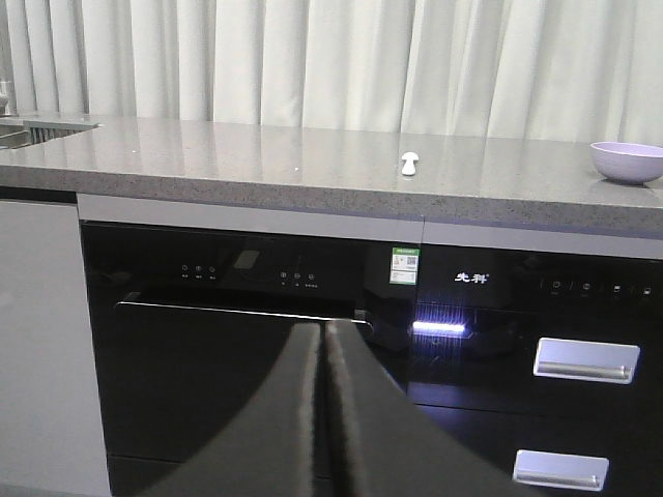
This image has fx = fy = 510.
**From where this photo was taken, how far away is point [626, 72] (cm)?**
131.3

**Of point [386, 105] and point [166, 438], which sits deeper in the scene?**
point [386, 105]

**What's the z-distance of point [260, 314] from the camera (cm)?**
89.9

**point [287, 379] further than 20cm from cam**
No

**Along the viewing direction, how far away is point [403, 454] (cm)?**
6.8

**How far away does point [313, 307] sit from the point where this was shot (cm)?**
90.5

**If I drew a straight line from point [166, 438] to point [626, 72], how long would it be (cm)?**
137.4

